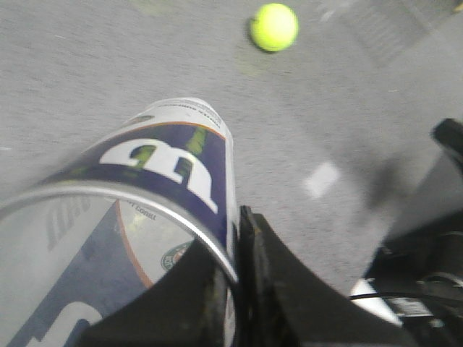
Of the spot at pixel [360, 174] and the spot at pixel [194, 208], the spot at pixel [194, 208] is higher.
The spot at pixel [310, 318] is 0.292 m above the floor.
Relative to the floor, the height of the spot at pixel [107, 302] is 0.196 m.
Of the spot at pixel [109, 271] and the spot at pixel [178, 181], the spot at pixel [178, 181] is higher.
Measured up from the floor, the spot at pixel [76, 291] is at 0.197 m.
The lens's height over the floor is 0.347 m.
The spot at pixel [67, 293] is 0.197 m above the floor.
